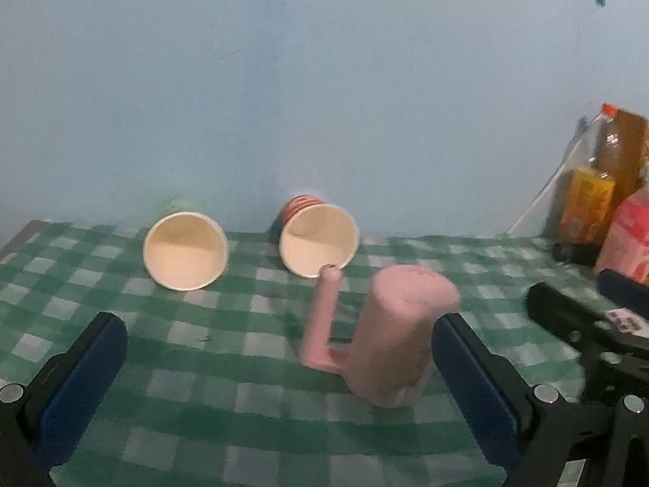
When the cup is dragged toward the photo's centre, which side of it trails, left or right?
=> left
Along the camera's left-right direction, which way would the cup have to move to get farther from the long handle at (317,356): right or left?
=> left
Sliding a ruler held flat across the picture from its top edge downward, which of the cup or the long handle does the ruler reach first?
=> the cup
